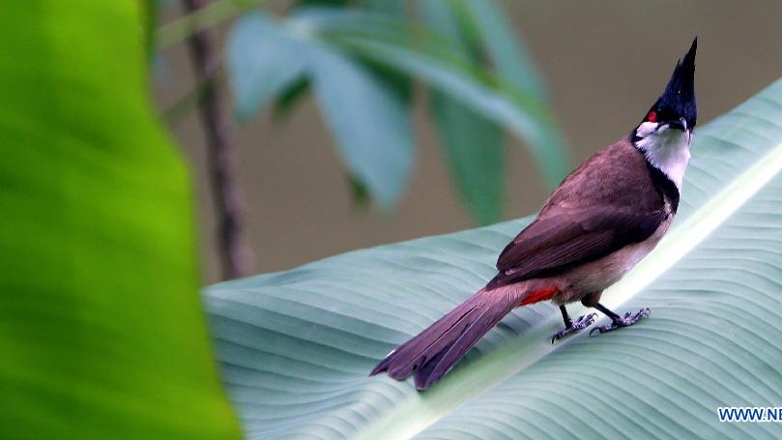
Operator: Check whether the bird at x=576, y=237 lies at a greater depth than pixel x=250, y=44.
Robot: no
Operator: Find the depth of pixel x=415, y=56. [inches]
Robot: Estimated at 32.3in.
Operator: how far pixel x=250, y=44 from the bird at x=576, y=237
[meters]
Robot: Approximately 0.230m.
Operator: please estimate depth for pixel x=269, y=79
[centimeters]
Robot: It's roughly 78.6cm from the lens.
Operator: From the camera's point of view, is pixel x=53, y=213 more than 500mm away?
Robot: no
